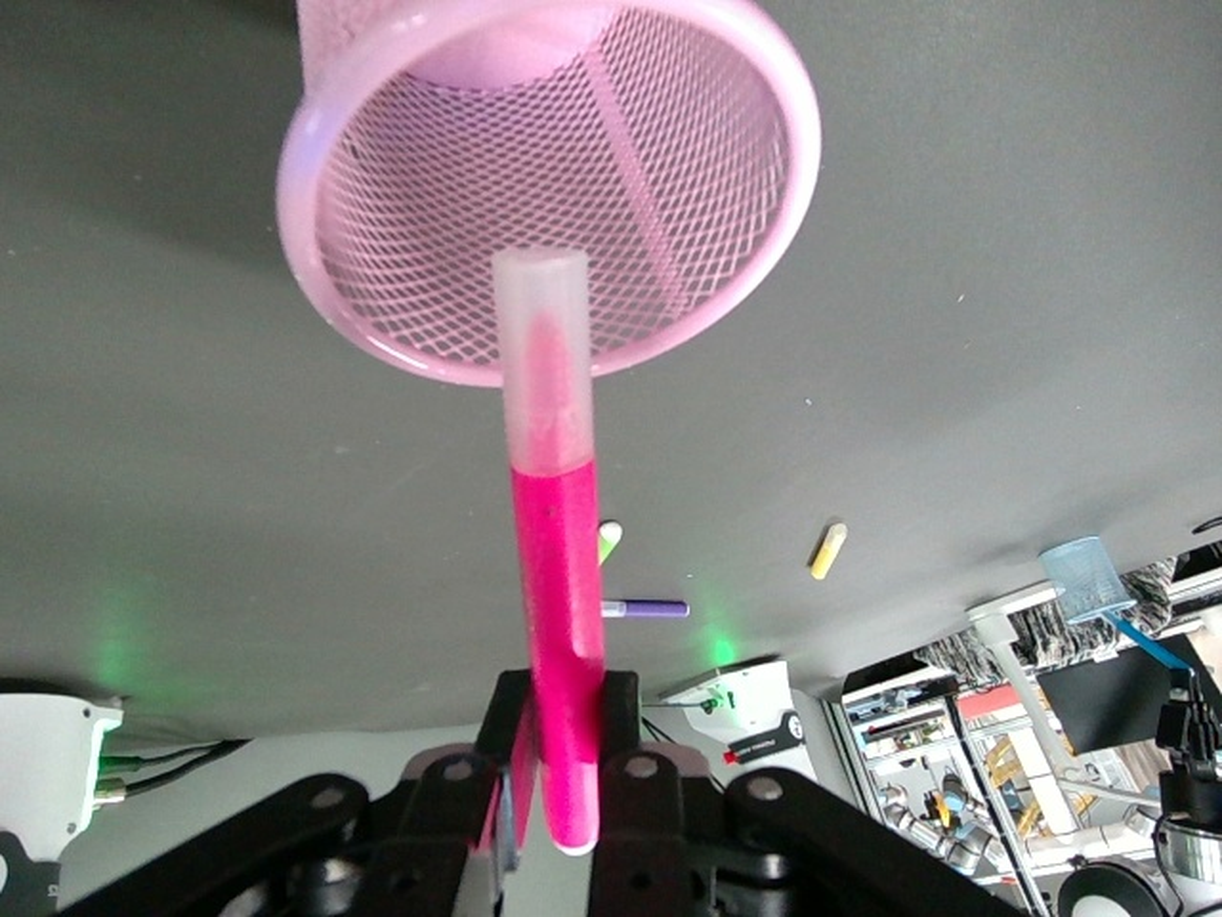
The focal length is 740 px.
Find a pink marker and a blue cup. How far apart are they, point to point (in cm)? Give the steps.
Pink marker: at (537, 281), depth ≈ 11.1 cm
Blue cup: at (1079, 568), depth ≈ 93.6 cm
Difference across the image ≈ 62.2 cm
Depth difference = 93.6 − 11.1 = 82.5 cm
Total distance = √(difference across the image² + depth difference²) = √(62.2² + 82.5²) = 103.3 cm
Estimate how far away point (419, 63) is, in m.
0.184
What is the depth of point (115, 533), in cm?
35.8
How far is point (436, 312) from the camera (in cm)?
15.5
